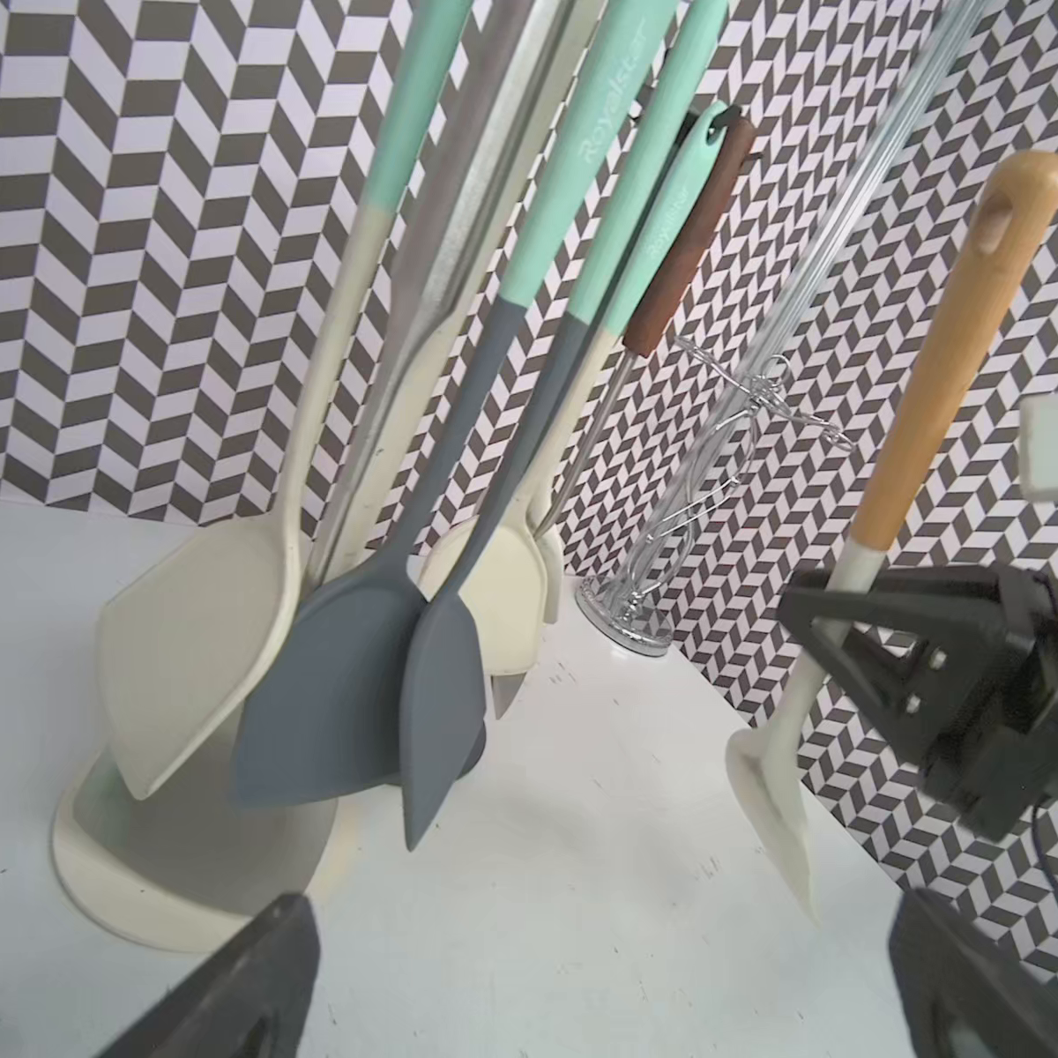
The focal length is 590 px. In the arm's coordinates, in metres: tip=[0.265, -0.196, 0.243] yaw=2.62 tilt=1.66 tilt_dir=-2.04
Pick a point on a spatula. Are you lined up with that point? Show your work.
Spatula: pixel (1028, 182)
Spot straight below the gripper: below the image
Gap right in the image ≈ 0.064 m
Gap up in the image ≈ 0.138 m
Image right, in the arm's axes = (cos(yaw), sin(yaw)) = (cos(2.62), sin(2.62)) = (-0.867, 0.498)
Image up, in the arm's axes = (-sin(yaw), cos(yaw)) = (-0.498, -0.867)
Move = gap right * image right + gap up * image up = 0.064 * (-0.867, 0.498) + 0.138 * (-0.498, -0.867) = (-0.124, -0.088) m
New position = tip + move = (0.265, -0.196) + (-0.124, -0.088) = (0.141, -0.284) m
Distance to move = sqrt((-0.124)^2 + (-0.088)^2) = 0.152 m
Lined up (within 0.02 m)? 0.152 >= 0.02, so no
